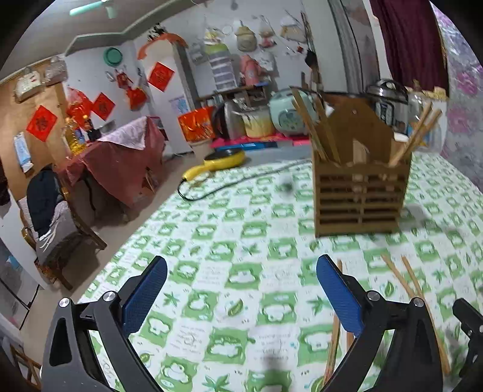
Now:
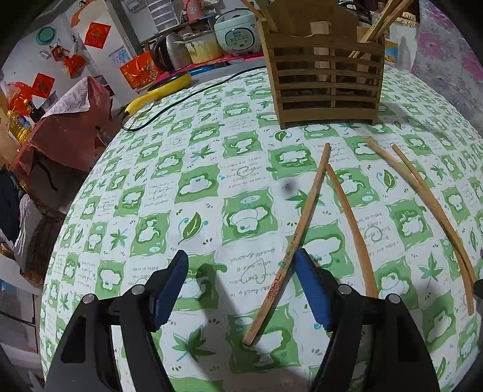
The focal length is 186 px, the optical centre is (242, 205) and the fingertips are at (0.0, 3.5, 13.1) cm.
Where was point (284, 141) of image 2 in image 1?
[315, 251]
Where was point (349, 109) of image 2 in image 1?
[373, 224]
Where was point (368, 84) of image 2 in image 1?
[392, 202]
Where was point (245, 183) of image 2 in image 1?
[279, 284]
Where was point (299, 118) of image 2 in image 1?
[331, 231]
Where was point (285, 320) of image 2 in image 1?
[286, 380]
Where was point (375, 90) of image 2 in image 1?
[397, 206]
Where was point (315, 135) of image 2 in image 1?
[340, 247]
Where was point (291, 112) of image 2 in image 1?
[325, 226]
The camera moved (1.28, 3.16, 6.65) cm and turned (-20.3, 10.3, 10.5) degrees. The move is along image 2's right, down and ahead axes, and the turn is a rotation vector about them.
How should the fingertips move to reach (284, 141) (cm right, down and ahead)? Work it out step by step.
In image 1: (315, 251)
Lens distortion: too large to triangulate
Depth ≈ 19.6 cm
Right of the camera ≈ 4.7 cm
Down from the camera ≈ -7.2 cm
From the fingertips = (right, down, depth) - fingertips = (4.7, -7.2, 19.6) - (0.0, 3.5, 13.1) = (4.7, -10.7, 6.5) cm
Between the fingers? no
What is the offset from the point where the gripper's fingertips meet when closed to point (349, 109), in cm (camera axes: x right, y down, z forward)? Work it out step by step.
In image 1: (373, 224)
Lens distortion: too large to triangulate
Depth ≈ 18.1 cm
Right of the camera ≈ 13.3 cm
Down from the camera ≈ -12.0 cm
From the fingertips = (right, down, depth) - fingertips = (13.3, -12.0, 18.1) - (0.0, 3.5, 13.1) = (13.3, -15.5, 5.0) cm
Between the fingers? no
